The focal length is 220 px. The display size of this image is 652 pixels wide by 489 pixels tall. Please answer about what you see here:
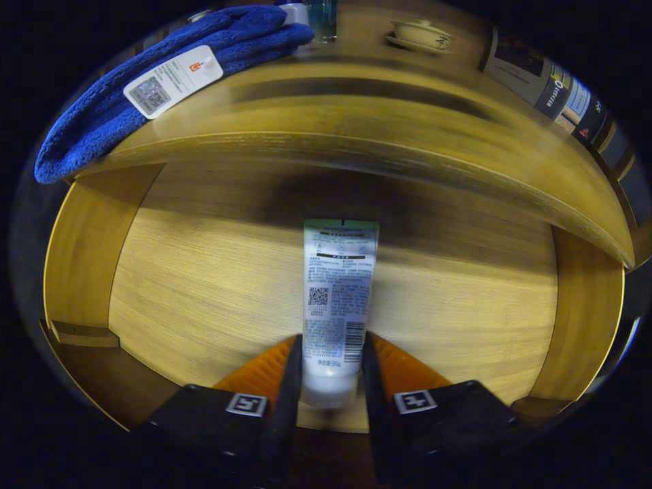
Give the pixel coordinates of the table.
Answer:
(367, 146)

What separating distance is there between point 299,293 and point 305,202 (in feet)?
0.272

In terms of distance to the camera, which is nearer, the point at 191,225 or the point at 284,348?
the point at 284,348

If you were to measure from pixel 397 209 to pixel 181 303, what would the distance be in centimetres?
20.6

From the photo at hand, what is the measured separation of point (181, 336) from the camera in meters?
0.148

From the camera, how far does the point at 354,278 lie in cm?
12.2

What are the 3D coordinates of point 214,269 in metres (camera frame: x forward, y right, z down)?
(0.164, -0.090, 0.023)

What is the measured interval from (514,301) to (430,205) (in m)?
0.136

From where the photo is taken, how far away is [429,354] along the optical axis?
0.140 m

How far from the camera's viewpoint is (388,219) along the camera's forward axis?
17.3 cm

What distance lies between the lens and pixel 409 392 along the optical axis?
61 millimetres

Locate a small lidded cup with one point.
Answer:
(422, 33)

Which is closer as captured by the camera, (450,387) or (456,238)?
(450,387)

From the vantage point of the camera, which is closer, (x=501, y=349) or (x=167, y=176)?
(x=501, y=349)

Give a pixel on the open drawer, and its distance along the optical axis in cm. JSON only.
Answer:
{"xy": [191, 298], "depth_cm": 15.7}

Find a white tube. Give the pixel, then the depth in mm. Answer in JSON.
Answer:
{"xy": [337, 298], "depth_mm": 121}

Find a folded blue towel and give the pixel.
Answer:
(116, 109)

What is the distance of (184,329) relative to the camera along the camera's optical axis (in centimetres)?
14.9

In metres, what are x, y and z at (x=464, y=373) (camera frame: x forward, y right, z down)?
(0.131, 0.119, 0.126)

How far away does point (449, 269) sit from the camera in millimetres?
159

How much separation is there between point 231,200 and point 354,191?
108 mm

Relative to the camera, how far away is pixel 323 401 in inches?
4.14
